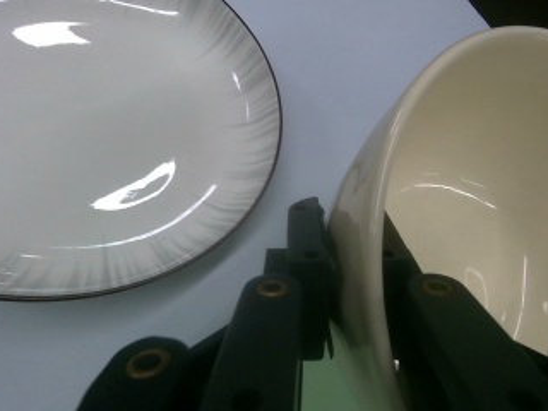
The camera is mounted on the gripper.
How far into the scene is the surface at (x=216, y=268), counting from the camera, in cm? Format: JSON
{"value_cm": 18.2}
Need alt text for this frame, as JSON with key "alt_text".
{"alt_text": "Black gripper fingers on either side of a cream bowl's wall, with a dark-rimmed plate nearby on a white surface"}
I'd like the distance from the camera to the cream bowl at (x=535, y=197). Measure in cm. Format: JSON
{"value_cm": 11.8}
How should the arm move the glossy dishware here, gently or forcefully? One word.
Gently
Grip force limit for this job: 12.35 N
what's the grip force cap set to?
12.35 N
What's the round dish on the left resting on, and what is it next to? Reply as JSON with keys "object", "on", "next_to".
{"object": "plate", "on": "white surface", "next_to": "cream bowl"}
